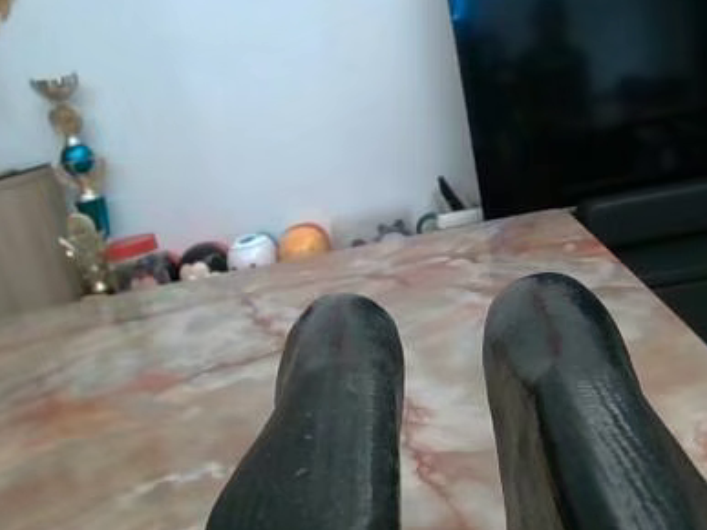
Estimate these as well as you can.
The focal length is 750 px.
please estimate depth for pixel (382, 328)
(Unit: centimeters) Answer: 9.3
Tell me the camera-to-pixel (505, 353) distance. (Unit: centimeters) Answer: 9.0
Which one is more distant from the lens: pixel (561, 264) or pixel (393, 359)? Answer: pixel (561, 264)
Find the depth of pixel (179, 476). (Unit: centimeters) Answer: 44.2
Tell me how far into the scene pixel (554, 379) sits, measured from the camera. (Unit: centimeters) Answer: 7.8
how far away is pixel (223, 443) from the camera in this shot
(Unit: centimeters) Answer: 47.1
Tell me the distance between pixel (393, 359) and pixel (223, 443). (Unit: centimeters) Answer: 40.7
